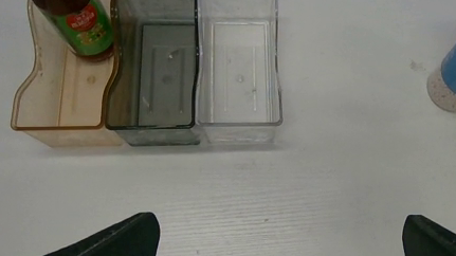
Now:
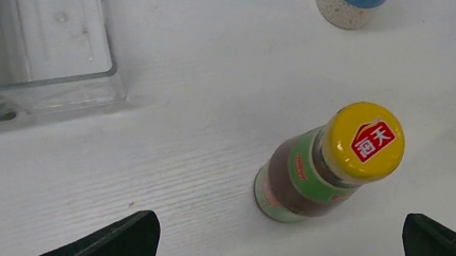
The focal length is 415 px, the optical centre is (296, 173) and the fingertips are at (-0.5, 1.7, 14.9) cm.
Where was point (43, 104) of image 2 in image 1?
[222, 138]
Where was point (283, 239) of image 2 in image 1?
out of view
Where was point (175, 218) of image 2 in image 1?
[295, 236]
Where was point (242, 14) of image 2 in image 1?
[368, 90]
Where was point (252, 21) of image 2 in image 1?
[374, 96]
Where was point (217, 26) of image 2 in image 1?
[348, 97]
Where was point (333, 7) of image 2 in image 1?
[441, 94]
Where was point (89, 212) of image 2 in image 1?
[236, 220]
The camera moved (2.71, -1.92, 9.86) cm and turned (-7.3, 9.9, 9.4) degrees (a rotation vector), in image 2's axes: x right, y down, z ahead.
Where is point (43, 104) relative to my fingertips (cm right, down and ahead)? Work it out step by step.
In image 1: (222, 138)
Lens distortion: small
Without the rotation = (222, 138) rotated by (7.3, -9.9, -9.4) degrees = (133, 101)
Shift in x = 133 − 43 = 90 px
Pixels from centre = 133 − 296 = -163 px
Depth = (focal length × move right − pixels from centre × move ahead) / shift = (415 × 2.71 − (-163) × 9.86) / 90 = (1124.65 − (-1607.18)) / 90 = 2731.83 / 90 = 30.4 cm
Right of the camera ≈ -18.8 cm
Down from the camera ≈ -5.2 cm
From the fingertips = (right, down, depth) − fingertips = (-18.8, -5.2, 30.4) − (-0.5, 1.7, 14.9) = (-18.3, -6.9, 15.5) cm
Between the fingers? no
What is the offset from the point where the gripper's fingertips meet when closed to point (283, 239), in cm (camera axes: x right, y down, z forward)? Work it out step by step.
In image 1: out of view, so can't triangulate
Depth by eye ≈ 33.7 cm
Right of the camera = (x − centre x) × depth / focal length = (283 − 296) × 33.7 / 415 = -1.1 cm
Down from the camera = (y − centre y) × depth / focal length = (239 − 173) × 33.7 / 415 = 5.4 cm
From the fingertips = (right, down, depth) − fingertips = (-1.1, 5.4, 33.7) − (-0.5, 1.7, 14.9) = (-0.6, 3.7, 18.8) cm
Between the fingers? no
